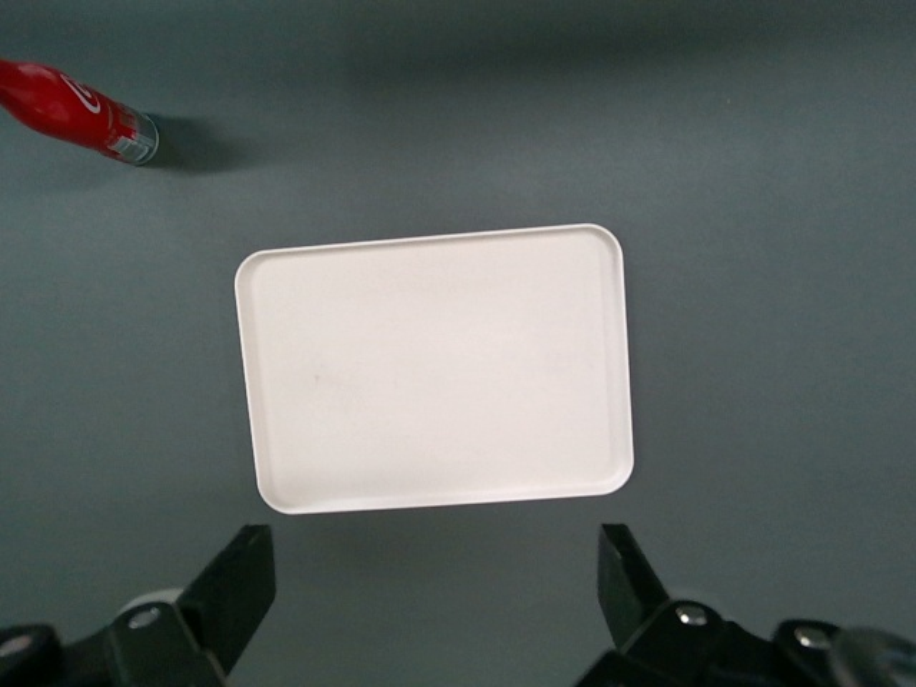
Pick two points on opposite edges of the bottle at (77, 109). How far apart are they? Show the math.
Physical size ≈ 5.1 cm
Opposite edges: (66, 141), (86, 85)
Size in pixels = √((86 − 66)² + (141 − 85)²) = 59 px
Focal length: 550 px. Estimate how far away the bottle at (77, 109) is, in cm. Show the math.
Depth = focal length × physical size / size in pixels = 550 × 5.1 / 59 = 47.5 cm
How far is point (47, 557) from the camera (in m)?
0.572
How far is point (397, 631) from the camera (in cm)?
57.0
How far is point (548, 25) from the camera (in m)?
0.519
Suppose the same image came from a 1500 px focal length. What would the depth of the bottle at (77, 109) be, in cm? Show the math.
Depth = focal length × physical size / size in pixels = 1500 × 5.1 / 59 = 129.7 cm
